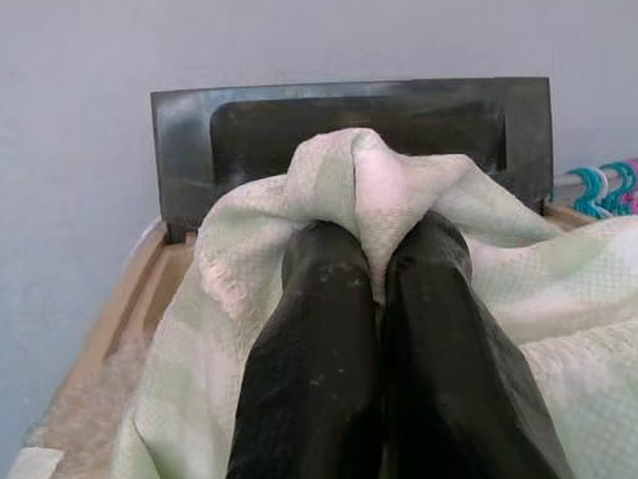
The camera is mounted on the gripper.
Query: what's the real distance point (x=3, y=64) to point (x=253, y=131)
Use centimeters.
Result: 37.0
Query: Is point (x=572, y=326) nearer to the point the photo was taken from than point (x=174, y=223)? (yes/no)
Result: yes
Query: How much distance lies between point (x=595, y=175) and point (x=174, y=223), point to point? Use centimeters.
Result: 47.4
